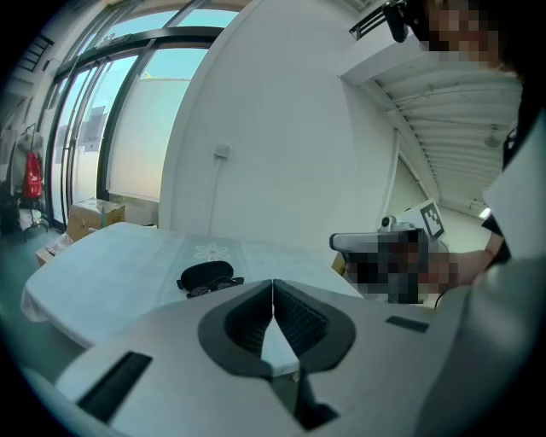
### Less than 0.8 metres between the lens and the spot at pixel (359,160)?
Nope.

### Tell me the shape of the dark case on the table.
It is rounded and elongated, roughly oval.

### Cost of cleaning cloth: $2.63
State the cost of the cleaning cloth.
$2.63

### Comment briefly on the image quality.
Fisheye distortion, with some pixelated areas

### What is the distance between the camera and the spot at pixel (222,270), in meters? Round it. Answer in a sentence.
Measured from the camera, the spot at pixel (222,270) is 0.39 metres away.

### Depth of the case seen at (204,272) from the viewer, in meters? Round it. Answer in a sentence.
From where the picture was taken, the case seen at (204,272) is about 0.35 metres away.

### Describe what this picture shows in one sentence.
A wide-angle view over a gripper shows a table with a light cloth holding a dark case and glasses, in a white room with tall windows and a partly visible person on the right.

